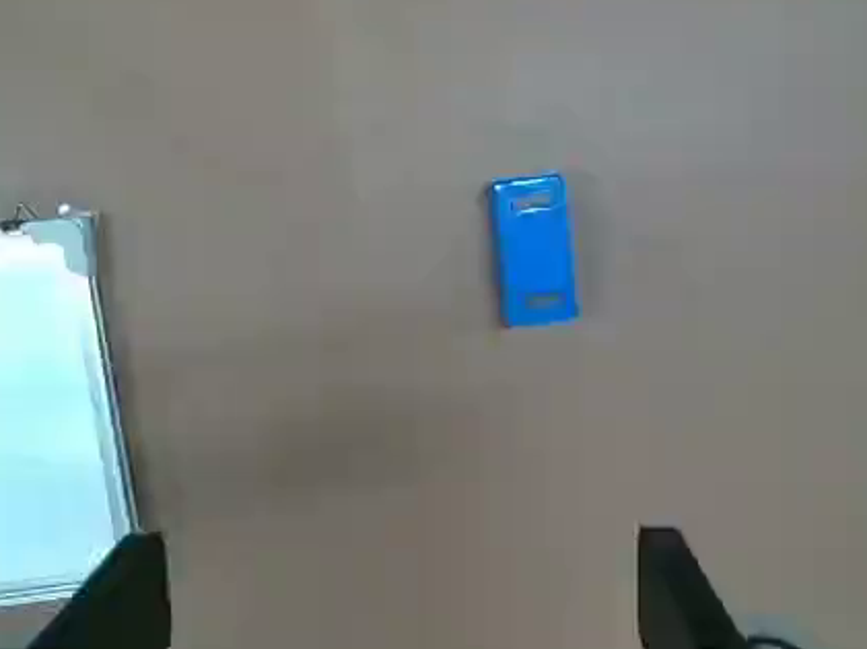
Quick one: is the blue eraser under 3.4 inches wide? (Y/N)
Y
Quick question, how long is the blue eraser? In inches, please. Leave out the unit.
4.3
